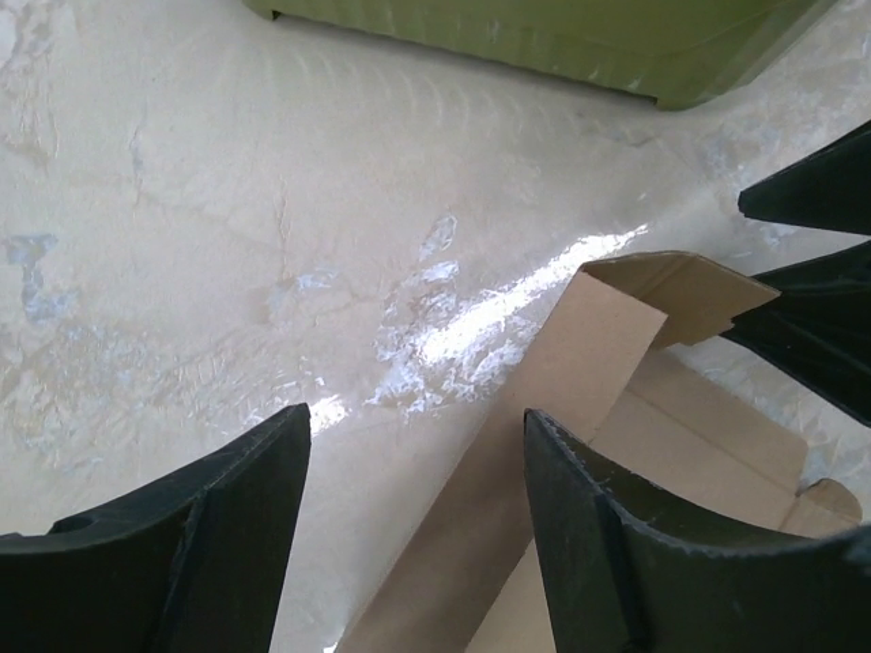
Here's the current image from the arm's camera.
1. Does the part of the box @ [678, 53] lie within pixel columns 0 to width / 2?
no
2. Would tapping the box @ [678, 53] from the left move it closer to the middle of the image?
no
